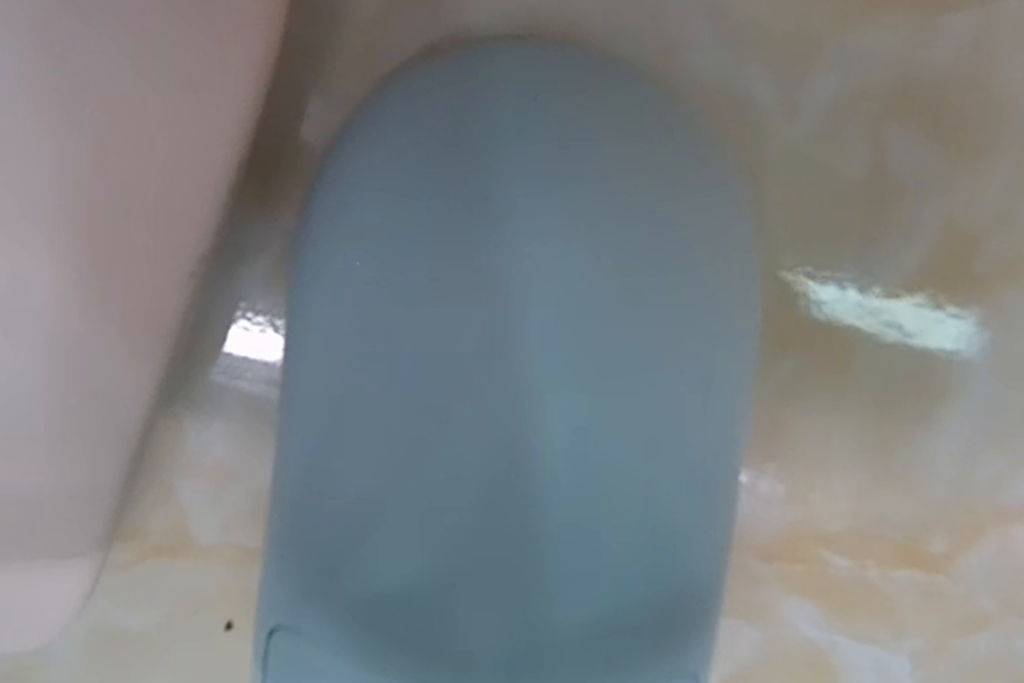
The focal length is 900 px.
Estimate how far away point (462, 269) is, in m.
0.094
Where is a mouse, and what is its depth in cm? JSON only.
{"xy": [494, 441], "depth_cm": 9.5}
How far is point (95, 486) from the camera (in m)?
0.105
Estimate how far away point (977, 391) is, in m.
0.127
